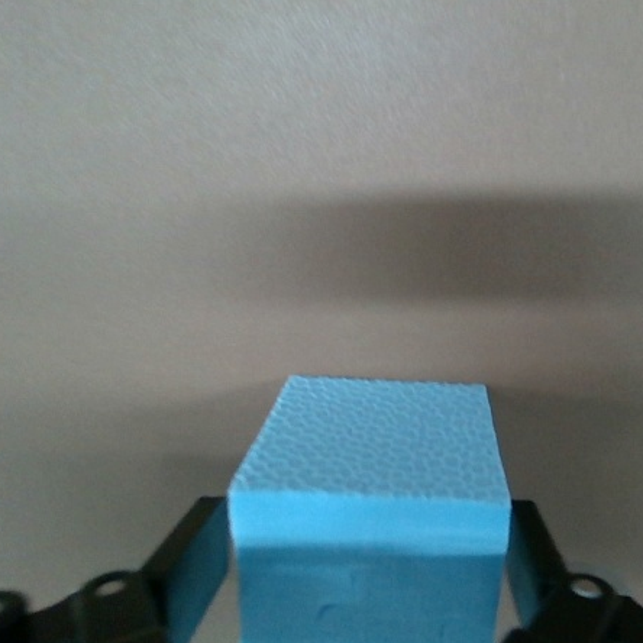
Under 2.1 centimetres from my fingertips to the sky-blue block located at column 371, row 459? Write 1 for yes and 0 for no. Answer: 0
